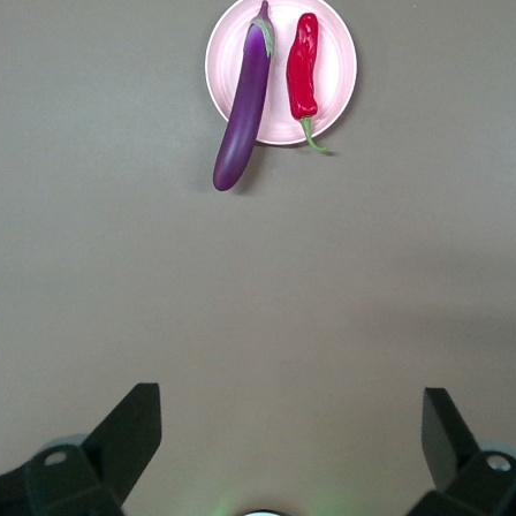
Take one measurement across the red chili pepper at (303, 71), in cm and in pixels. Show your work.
Actual span: about 15.6 cm
Opposite edges: (300, 18), (308, 142)
Apparent span = sqrt((308 - 300)^2 + (142 - 18)^2) = 124 px
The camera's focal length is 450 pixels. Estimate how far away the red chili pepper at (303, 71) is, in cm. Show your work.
Depth = focal length * actual span / apparent span = 450 * 15.6 / 124 = 56.6 cm
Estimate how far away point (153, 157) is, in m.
0.624
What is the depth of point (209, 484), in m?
0.693
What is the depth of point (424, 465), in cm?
68.0
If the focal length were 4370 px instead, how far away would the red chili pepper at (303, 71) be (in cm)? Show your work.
Depth = focal length * actual span / apparent span = 4370 * 15.6 / 124 = 549.8 cm
